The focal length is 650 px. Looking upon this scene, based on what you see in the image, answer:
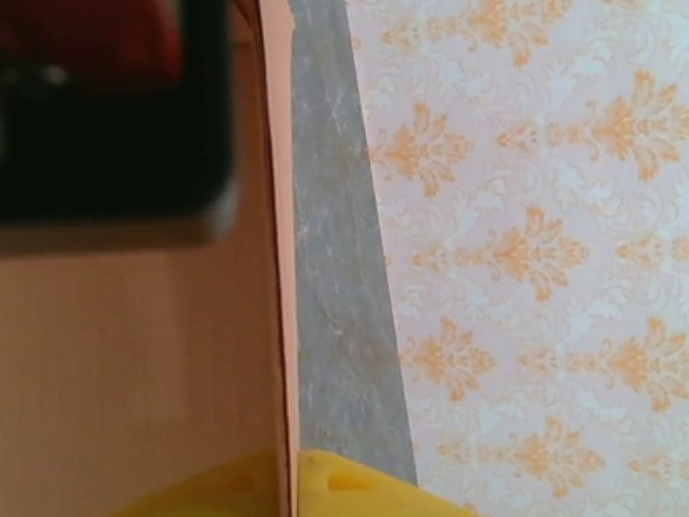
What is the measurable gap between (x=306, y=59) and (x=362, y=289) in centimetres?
14.3

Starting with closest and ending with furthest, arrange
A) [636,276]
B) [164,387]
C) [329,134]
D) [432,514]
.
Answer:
1. [432,514]
2. [164,387]
3. [329,134]
4. [636,276]

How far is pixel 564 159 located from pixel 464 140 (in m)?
0.059

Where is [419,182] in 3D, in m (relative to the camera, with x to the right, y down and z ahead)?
(0.048, -0.049, 0.423)

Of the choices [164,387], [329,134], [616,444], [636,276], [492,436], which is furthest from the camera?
[492,436]

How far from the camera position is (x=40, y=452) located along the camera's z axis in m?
0.122

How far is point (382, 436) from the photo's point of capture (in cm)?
43.0

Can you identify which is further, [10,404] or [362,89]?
[362,89]

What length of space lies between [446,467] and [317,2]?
0.330m

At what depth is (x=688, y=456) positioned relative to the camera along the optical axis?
417mm

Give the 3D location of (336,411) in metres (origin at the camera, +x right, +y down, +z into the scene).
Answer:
(-0.005, 0.084, 0.364)

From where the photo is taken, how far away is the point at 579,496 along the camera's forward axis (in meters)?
0.451

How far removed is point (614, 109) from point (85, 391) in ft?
1.110

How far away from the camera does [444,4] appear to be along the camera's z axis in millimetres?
384

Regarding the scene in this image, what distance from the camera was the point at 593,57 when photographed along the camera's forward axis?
0.367 meters

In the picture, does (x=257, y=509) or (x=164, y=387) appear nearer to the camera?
(x=257, y=509)

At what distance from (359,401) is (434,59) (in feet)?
0.693

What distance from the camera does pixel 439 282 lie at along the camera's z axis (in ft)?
1.440

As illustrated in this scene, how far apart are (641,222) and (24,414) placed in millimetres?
354

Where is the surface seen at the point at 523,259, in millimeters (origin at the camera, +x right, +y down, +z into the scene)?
(110, 0, 415)

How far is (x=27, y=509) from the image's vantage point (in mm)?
123

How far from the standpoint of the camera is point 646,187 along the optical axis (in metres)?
0.378

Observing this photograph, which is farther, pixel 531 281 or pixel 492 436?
pixel 492 436
